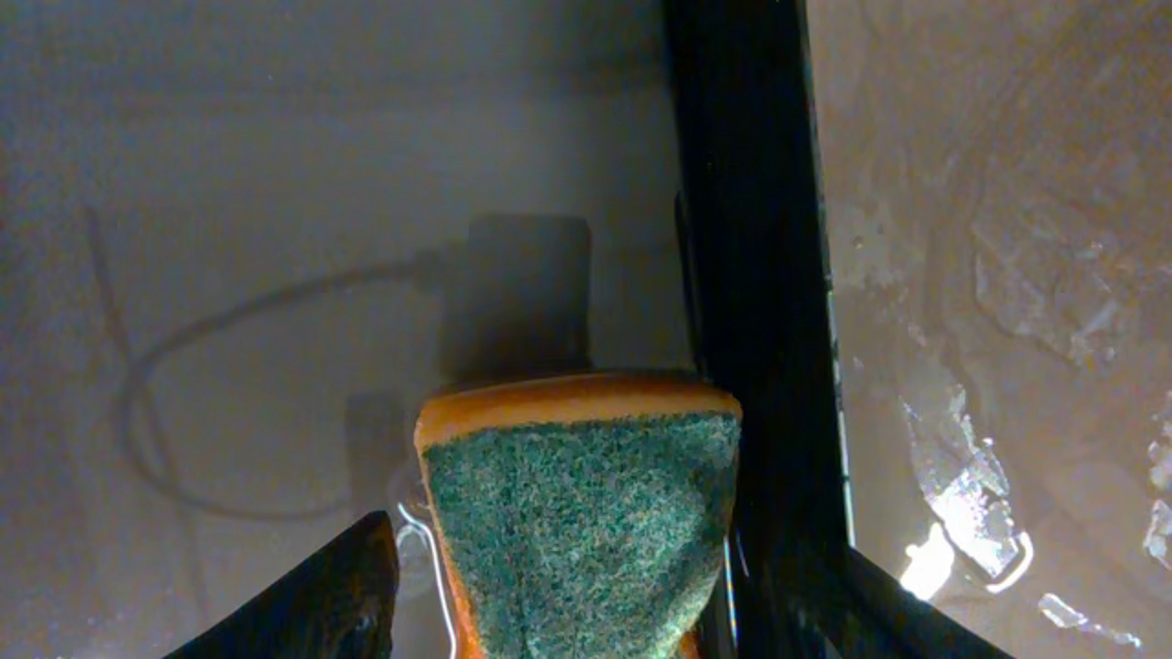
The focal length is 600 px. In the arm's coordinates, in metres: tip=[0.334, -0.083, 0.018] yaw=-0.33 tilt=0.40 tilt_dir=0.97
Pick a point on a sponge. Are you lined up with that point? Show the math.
Sponge: pixel (579, 464)
Spot straight below the gripper: (581, 541)
Gap right in the picture ≈ -0.001 m
Gap up in the picture ≈ 0.015 m
Picture right, in the arm's axes = (cos(yaw), sin(yaw)) = (cos(-0.33), sin(-0.33)) = (0.946, -0.324)
Picture up, in the arm's axes = (-sin(yaw), cos(yaw)) = (0.324, 0.946)
Move = gap right * picture right + gap up * picture up = -0.001 * (0.946, -0.324) + 0.015 * (0.324, 0.946) = (0.004, 0.015) m
Goal = tip + move = (0.334, -0.083) + (0.004, 0.015) = (0.338, -0.068) m
Length of the move = sqrt(0.004^2 + 0.015^2) = 0.016 m
Lined up (within 0.02 m)? 0.016 < 0.02, so yes
